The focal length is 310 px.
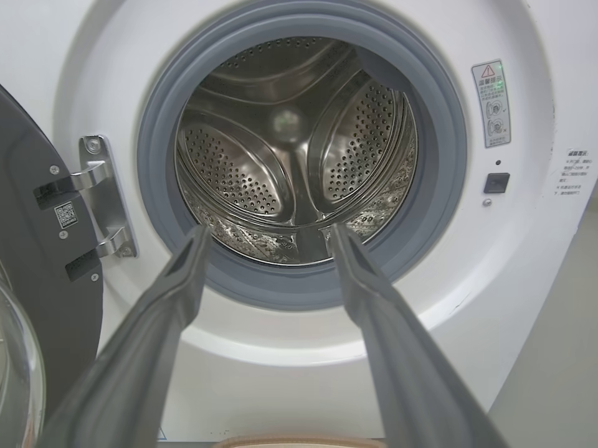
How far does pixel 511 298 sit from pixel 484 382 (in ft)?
0.548

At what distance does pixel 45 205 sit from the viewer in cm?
24.2

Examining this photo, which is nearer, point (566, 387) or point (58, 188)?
point (58, 188)

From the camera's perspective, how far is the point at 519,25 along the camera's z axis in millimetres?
256

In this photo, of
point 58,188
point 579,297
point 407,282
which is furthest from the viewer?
point 579,297

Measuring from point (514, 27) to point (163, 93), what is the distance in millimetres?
312

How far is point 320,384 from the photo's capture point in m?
0.452

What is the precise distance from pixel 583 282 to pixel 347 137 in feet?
2.730

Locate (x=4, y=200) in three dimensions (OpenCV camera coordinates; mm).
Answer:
(-221, -17, 210)

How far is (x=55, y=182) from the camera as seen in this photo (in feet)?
0.816

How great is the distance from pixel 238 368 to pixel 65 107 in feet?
1.230

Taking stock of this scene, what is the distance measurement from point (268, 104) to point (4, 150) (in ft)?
1.627

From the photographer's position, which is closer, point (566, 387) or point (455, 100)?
point (455, 100)

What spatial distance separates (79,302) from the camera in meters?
0.281

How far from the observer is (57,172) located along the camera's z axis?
24.4 cm

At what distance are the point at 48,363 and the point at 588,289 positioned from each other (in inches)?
47.70

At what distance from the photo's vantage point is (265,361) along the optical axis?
42.4 cm

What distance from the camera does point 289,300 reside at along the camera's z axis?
39.9cm

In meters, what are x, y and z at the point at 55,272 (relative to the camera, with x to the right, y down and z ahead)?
(-0.216, 0.043, 0.256)

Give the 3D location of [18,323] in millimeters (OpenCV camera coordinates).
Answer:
(-165, 59, 167)

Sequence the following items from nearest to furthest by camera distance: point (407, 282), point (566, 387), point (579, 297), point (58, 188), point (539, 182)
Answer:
point (58, 188)
point (539, 182)
point (407, 282)
point (566, 387)
point (579, 297)

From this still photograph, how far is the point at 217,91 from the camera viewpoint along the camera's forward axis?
2.017ft

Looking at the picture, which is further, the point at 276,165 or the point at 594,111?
the point at 276,165
